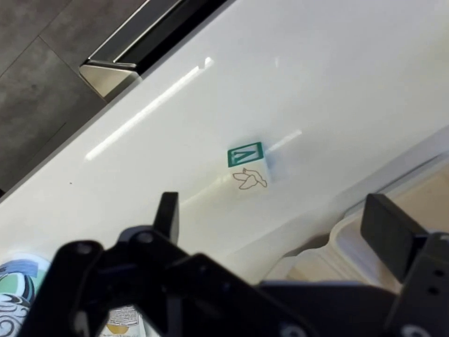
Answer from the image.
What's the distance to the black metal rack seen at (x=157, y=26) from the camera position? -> 29.8 cm.
